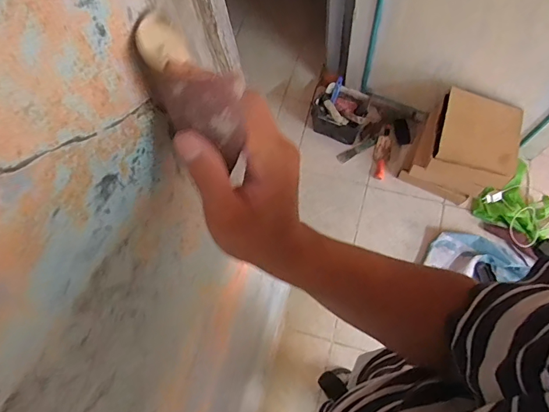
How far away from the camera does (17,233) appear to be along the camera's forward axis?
7.51 inches

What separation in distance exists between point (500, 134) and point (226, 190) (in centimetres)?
138.7

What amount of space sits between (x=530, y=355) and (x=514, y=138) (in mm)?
1345

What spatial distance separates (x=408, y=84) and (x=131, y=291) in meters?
1.515

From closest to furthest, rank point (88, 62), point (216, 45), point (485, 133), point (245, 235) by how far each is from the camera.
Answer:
point (88, 62) → point (245, 235) → point (216, 45) → point (485, 133)

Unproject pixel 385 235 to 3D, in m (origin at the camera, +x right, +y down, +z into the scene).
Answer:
(0.449, 0.118, 1.664)

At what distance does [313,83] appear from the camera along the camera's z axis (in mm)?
1842

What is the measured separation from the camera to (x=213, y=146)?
0.266 metres

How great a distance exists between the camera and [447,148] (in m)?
1.348

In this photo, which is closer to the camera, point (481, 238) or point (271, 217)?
point (271, 217)

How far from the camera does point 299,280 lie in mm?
343

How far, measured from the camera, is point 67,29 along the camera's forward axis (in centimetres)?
18.6

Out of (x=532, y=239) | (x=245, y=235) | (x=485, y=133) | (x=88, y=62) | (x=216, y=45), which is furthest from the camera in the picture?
(x=532, y=239)

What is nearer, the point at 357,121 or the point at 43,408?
the point at 43,408

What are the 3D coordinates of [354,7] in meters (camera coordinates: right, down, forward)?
(0.266, -0.654, 1.352)

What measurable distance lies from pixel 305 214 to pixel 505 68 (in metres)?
0.918

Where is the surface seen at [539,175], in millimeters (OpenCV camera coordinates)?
(1086, -128, 1643)

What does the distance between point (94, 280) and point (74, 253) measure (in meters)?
0.032

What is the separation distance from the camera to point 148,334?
366 mm

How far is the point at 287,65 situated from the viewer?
1.884m

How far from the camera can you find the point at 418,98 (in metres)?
1.649

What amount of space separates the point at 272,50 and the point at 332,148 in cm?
56.6

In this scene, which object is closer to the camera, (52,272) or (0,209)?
(0,209)
